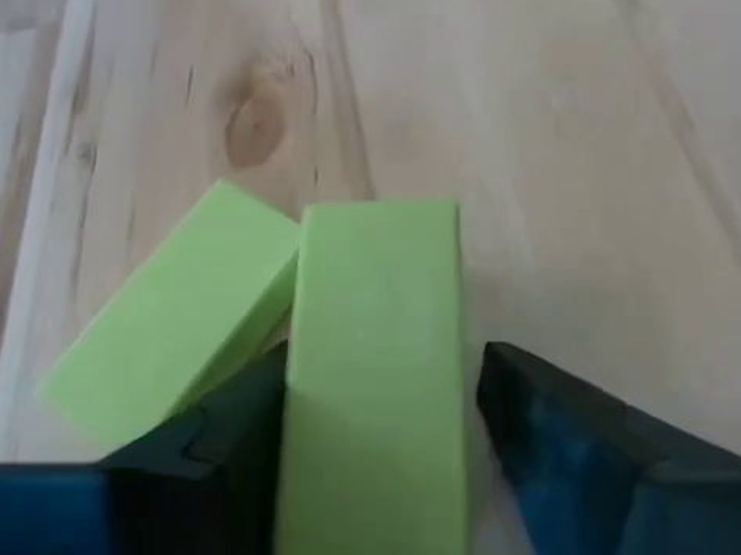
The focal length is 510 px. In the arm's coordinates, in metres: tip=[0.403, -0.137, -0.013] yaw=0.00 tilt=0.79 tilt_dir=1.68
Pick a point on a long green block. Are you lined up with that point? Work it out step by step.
Long green block: at (373, 368)
Where the gripper would land if it went straight down: (401, 365)
Error right in the image ≈ -0.004 m
Error up in the image ≈ -0.008 m
Image right, in the arm's axes = (cos(yaw), sin(yaw)) = (cos(0.00), sin(0.00)) = (1.000, 0.000)
Image up, in the arm's axes = (-sin(yaw), cos(yaw)) = (0.000, 1.000)
Move = error right × image right + error up × image up = -0.004 × (1.000, 0.000) + (-0.008) × (0.000, 1.000) = (-0.004, -0.008) m
New position = tip + move = (0.403, -0.137) + (-0.004, -0.008) = (0.399, -0.145) m
Distance to move = √((-0.004)² + (-0.008)²) = 0.009 m
Lined up (within 0.02 m)? 0.009 < 0.02, so yes
